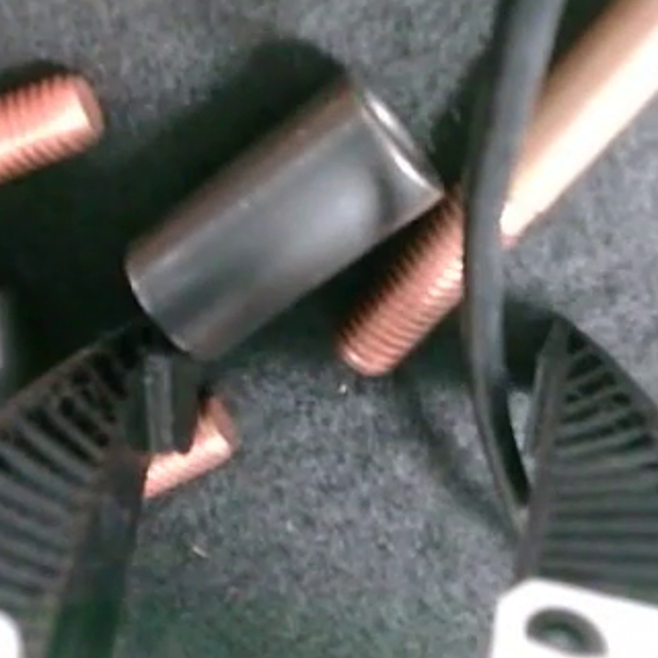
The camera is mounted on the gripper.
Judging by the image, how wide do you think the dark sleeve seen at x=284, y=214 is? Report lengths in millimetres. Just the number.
19
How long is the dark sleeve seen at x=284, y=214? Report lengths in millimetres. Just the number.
40
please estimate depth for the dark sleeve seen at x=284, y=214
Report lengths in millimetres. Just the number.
113
